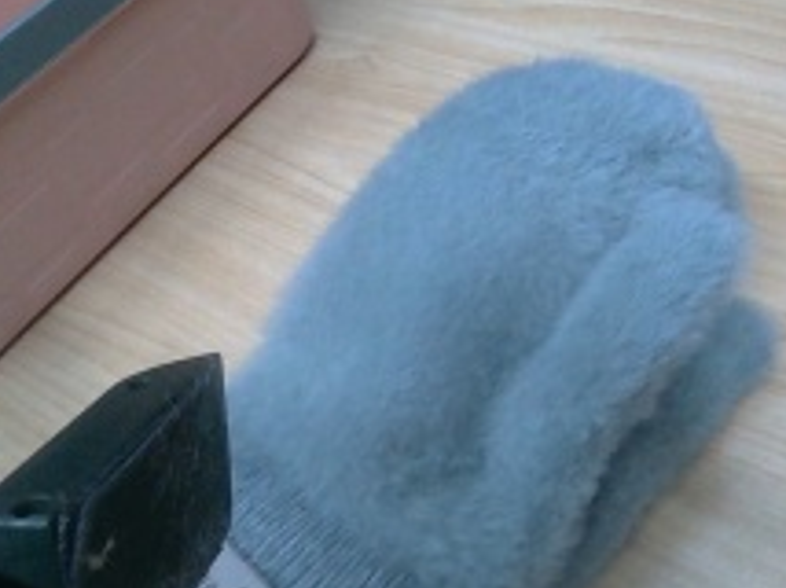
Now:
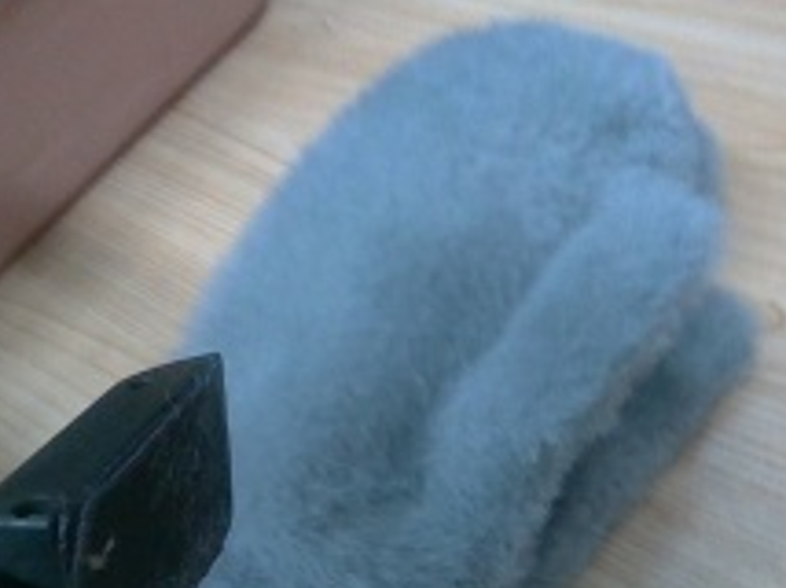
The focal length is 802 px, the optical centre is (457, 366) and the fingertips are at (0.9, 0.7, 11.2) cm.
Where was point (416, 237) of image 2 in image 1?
[478, 246]
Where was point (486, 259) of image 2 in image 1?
[539, 266]
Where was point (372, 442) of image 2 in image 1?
[442, 423]
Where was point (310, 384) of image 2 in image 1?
[390, 371]
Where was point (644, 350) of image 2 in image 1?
[681, 344]
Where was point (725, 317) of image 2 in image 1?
[746, 325]
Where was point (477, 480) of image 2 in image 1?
[533, 457]
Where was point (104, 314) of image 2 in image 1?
[171, 322]
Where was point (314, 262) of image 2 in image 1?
[386, 268]
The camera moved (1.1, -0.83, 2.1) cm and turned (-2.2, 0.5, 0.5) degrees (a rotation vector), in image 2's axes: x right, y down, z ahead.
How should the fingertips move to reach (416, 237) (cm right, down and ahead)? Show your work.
Same point in image 1: (478, 246)
Lens distortion: small
Without the rotation = (478, 246) rotated by (2.2, -0.5, -0.5) degrees = (470, 214)
Parallax in x = 470 − 416 = 54 px
Pixels from centre = 470 − 457 = 13 px
Depth = (focal length × move right − pixels from centre × move ahead) / parallax = (802 × 1.1 − 13 × 2.1) / 54 = (882.2 − 27.3) / 54 = 854.9 / 54 = 15.8 cm
Right of the camera = (x − centre x) × depth / focal length = (416 − 457) × 15.8 / 802 = -0.8 cm
Down from the camera = (y − centre y) × depth / focal length = (237 − 366) × 15.8 / 802 = -2.5 cm
From the fingertips = (right, down, depth) − fingertips = (-0.8, -2.5, 15.8) − (0.9, 0.7, 11.2) = (-1.7, -3.2, 4.6) cm
Would closing now pinch that exact spot? no
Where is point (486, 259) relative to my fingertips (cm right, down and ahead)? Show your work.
Same point in image 1: (539, 266)
Lens distortion: small
Without the rotation = (539, 266) rotated by (2.2, -0.5, -0.5) degrees = (531, 234)
Parallax in x = 531 − 486 = 45 px
Pixels from centre = 531 − 457 = 74 px
Depth = (focal length × move right − pixels from centre × move ahead) / parallax = (802 × 1.1 − 74 × 2.1) / 45 = (882.2 − 155.4) / 45 = 726.8 / 45 = 16.2 cm
Right of the camera = (x − centre x) × depth / focal length = (486 − 457) × 16.2 / 802 = 0.6 cm
Down from the camera = (y − centre y) × depth / focal length = (259 − 366) × 16.2 / 802 = -2.2 cm
From the fingertips = (right, down, depth) − fingertips = (0.6, -2.2, 16.2) − (0.9, 0.7, 11.2) = (-0.3, -2.9, 5.0) cm
Would closing now pinch that exact spot? no
